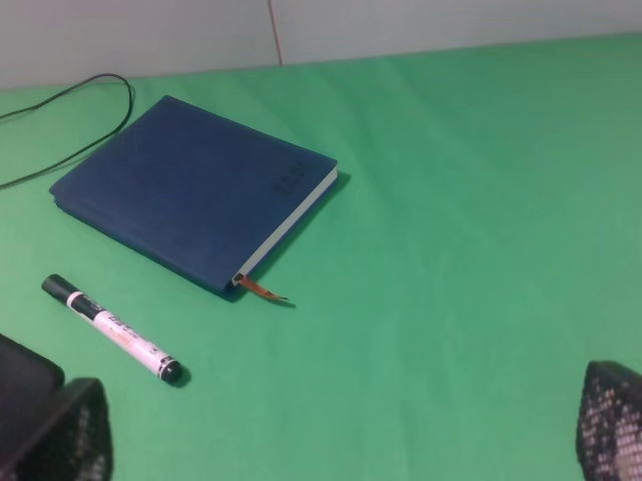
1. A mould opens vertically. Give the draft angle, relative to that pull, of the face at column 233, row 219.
roughly 89 deg
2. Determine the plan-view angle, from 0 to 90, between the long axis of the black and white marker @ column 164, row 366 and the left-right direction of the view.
roughly 38 deg
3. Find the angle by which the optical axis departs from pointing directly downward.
roughly 43 deg
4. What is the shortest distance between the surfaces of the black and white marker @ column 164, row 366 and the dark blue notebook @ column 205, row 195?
roughly 5.1 cm
